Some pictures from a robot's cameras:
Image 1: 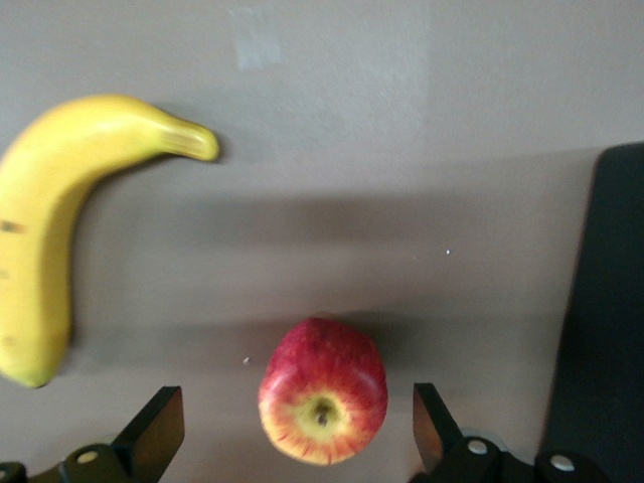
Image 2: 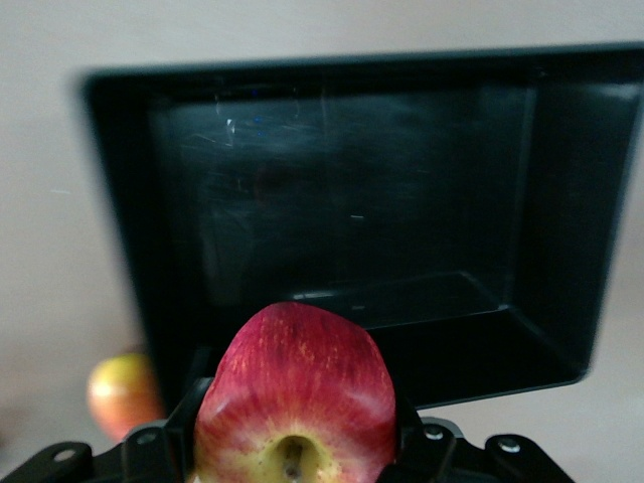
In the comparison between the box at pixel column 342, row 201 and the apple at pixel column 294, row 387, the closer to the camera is the apple.
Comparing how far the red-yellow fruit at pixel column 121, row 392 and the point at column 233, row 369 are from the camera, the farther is the red-yellow fruit at pixel column 121, row 392.
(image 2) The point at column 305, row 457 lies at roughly 121 mm from the camera.
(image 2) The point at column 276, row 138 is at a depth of 302 mm.
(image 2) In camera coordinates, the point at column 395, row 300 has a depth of 367 mm.
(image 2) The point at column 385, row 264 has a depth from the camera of 353 mm.
